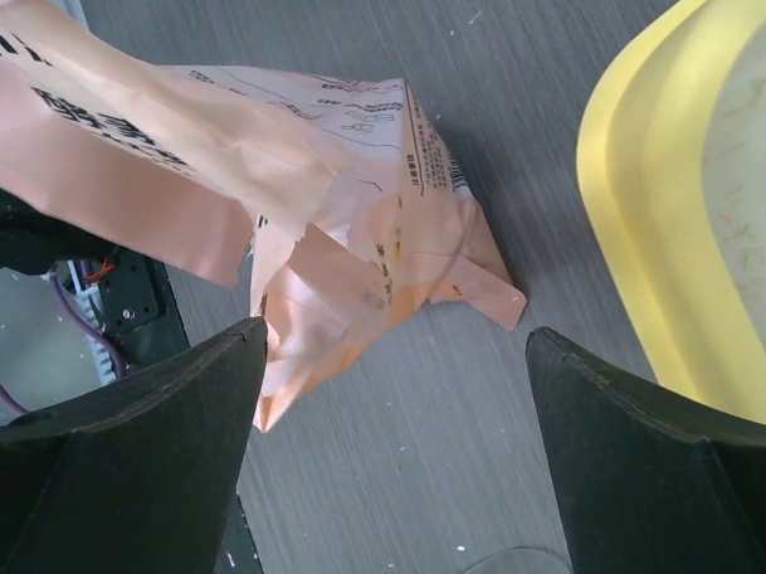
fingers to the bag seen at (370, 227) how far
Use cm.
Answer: 4.6
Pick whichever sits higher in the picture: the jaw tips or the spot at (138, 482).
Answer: The jaw tips.
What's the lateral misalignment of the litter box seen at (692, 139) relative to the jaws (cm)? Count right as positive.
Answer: +9.0
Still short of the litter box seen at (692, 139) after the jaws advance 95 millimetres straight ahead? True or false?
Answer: False.
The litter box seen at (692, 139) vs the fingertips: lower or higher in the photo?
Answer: Higher.
